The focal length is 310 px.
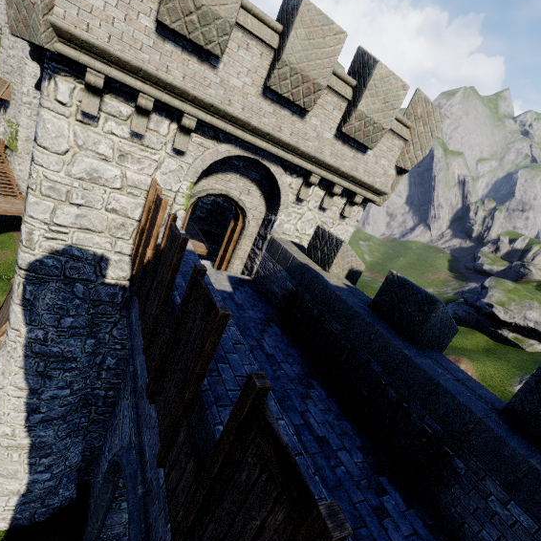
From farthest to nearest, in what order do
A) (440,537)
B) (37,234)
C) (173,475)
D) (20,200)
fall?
(20,200) → (37,234) → (440,537) → (173,475)

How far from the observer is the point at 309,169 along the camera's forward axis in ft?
30.1

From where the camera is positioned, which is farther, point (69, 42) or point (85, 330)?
point (85, 330)

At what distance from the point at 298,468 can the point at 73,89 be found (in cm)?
811

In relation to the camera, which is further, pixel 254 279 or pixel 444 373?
pixel 254 279

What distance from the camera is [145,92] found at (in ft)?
21.9

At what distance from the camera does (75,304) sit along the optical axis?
837 centimetres

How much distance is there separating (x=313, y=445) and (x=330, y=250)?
500 centimetres

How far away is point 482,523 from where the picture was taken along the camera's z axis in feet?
13.4

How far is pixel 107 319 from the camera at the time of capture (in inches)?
358

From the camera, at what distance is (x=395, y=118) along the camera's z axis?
959 centimetres

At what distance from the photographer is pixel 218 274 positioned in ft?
32.0

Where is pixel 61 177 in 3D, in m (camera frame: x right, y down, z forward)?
(-4.85, -2.16, 7.06)

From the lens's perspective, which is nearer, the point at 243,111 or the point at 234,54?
the point at 234,54

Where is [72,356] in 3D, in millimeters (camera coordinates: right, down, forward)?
(-5815, 2513, 8820)

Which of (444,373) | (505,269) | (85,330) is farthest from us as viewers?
(505,269)

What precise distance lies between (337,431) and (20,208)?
28.5 m

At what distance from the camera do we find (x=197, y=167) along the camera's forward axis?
8.14 meters

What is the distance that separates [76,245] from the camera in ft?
25.7

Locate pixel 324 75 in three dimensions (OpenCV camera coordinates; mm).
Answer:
(1303, -4728, 7527)

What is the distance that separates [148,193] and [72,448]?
926cm

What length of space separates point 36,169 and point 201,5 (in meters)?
4.95

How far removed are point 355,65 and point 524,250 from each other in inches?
3378
